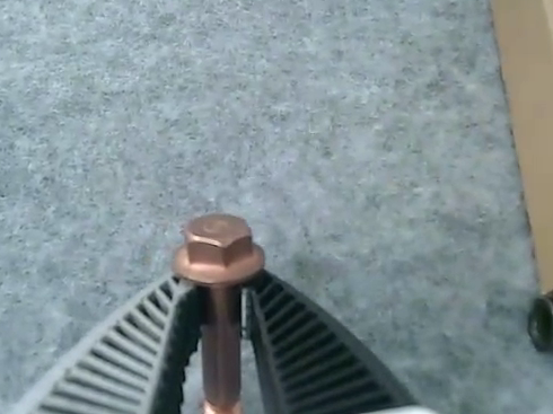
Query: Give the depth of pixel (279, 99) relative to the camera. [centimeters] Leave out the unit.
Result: 20.1
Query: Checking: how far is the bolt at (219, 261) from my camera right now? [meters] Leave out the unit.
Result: 0.116
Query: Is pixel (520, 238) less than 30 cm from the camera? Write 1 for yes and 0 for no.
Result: 1
